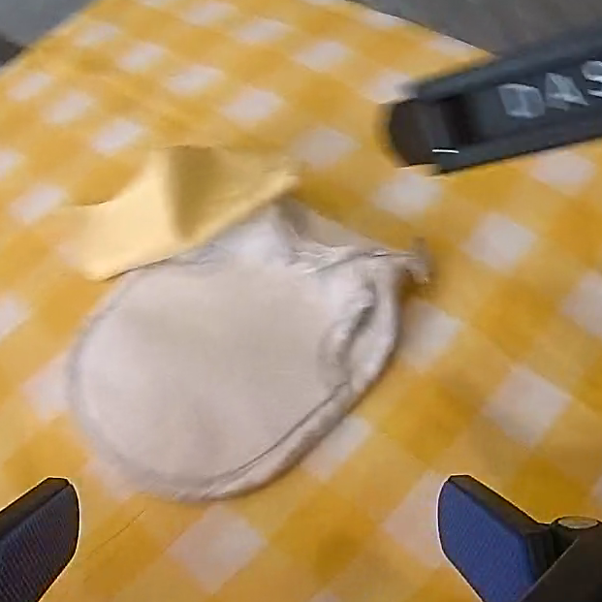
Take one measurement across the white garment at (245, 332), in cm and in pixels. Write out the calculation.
Real size ≈ 14.6 cm
Opposite edges: (121, 472), (340, 226)
Size in the image = √((340 - 121)² + (472 - 226)²) = 329 px
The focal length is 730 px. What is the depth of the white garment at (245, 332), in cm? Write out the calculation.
Distance = focal length × real size / size in the image = 730 × 14.6 / 329 = 32.4 cm
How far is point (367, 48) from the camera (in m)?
0.404
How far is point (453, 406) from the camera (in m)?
0.273
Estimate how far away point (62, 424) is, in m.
0.299
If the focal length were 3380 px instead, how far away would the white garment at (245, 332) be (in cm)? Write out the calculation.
Distance = focal length × real size / size in the image = 3380 × 14.6 / 329 = 150.0 cm
